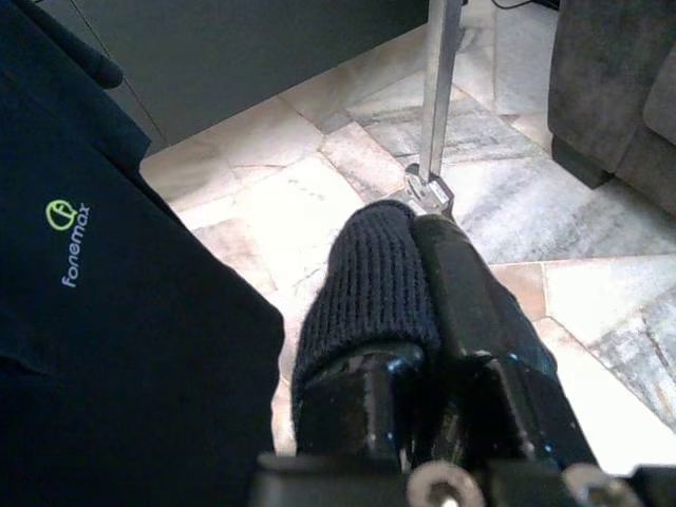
> How much is the distance from pixel (429, 160) to pixel (583, 150)? Measure in cm. A rough figure will do. Leave out the unit.
47
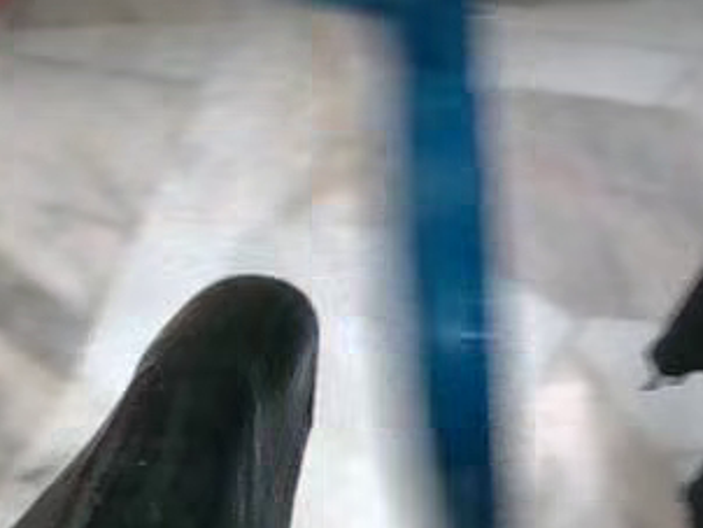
> How much is the distance from pixel (115, 268) to pixel (294, 191)? Measure in cm. A rough figure will do. Leave out the unit.
18
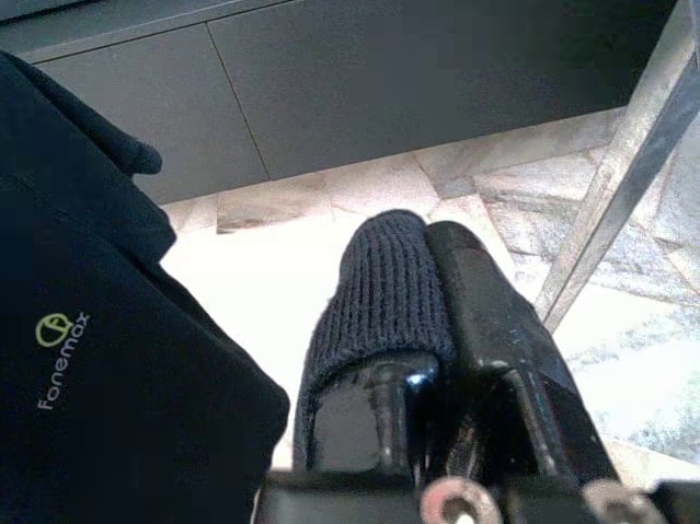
> How much is the distance from pixel (320, 119) to pixel (447, 284)? Measure in cm. A rough figure will do. Leave out the unit.
73
